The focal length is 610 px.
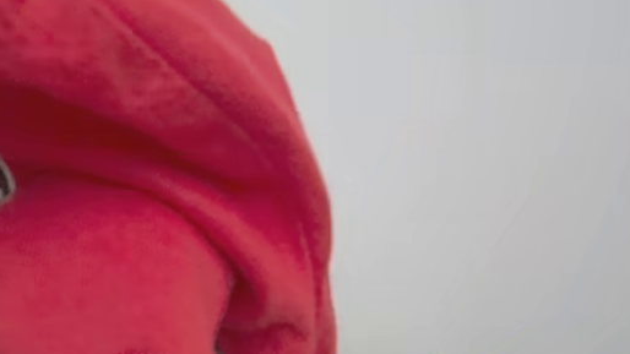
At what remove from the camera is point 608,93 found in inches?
23.33

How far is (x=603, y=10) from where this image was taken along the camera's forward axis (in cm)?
57.9

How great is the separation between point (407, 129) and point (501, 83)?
3.34 inches

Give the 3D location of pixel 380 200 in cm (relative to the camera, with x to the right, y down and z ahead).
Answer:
(5.6, 2.2, 56.7)

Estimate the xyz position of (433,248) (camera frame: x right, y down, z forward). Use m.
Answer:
(0.106, 0.067, 0.585)

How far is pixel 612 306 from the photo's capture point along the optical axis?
633mm

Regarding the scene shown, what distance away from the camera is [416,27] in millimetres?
549

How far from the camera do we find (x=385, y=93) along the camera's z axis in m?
0.553

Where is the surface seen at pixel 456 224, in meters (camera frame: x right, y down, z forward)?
(0.125, 0.046, 0.586)

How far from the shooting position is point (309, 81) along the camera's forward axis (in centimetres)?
53.7

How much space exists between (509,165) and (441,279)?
0.115 meters

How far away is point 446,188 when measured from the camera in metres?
0.578

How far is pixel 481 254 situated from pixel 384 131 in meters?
0.150

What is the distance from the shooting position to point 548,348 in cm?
62.8

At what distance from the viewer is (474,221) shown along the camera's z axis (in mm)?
589
